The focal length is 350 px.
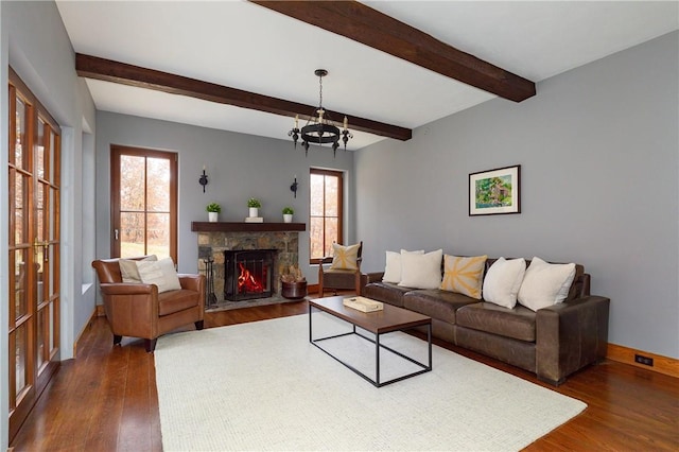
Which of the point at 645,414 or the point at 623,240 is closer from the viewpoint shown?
the point at 645,414

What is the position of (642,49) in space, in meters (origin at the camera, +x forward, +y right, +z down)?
(2.93, 2.57, -1.50)

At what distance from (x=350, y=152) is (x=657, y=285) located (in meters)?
5.00

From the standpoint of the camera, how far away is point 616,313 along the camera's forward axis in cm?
310

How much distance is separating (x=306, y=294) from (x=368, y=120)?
2.98 meters

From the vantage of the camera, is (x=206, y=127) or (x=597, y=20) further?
(x=206, y=127)

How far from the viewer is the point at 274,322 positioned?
4301 mm

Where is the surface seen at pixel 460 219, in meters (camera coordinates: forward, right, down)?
(4.59, 1.61, -0.09)

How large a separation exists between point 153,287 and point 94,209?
2035mm

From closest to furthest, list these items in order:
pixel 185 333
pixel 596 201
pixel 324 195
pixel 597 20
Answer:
pixel 597 20
pixel 596 201
pixel 185 333
pixel 324 195

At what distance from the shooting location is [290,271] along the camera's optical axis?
5930 millimetres

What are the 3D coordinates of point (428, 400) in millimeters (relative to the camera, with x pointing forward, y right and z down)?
(2309, 591, 1165)

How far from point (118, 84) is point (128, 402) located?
10.5ft

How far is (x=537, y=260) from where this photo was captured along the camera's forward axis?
3311 millimetres

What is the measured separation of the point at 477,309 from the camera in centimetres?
311

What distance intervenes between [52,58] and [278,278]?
4140mm

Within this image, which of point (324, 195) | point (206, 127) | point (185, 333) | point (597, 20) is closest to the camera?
point (597, 20)

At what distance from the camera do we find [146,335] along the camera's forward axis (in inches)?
128

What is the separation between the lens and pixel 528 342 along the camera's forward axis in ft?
8.94

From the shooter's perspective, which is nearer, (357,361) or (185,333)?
(357,361)

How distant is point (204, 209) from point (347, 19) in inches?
150

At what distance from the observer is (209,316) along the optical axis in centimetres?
464

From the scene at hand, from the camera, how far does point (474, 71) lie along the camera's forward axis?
3123mm
